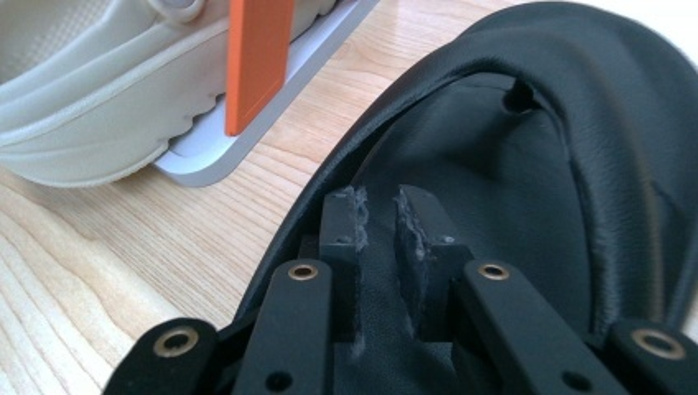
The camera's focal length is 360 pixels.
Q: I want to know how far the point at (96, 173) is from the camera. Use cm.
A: about 15.5 cm
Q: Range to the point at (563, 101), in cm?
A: about 10.0 cm
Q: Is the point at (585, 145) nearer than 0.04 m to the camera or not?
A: no
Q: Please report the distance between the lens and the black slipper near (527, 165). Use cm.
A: about 15.0 cm
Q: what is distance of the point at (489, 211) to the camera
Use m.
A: about 0.141 m
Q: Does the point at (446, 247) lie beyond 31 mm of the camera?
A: yes
